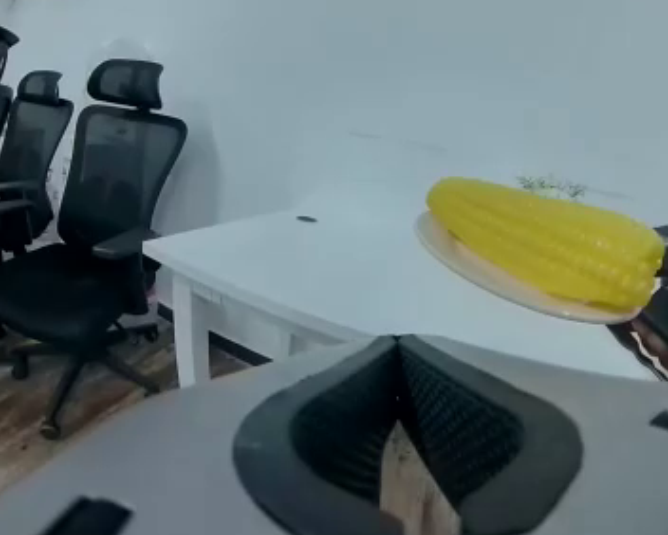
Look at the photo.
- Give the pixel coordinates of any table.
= (293, 266)
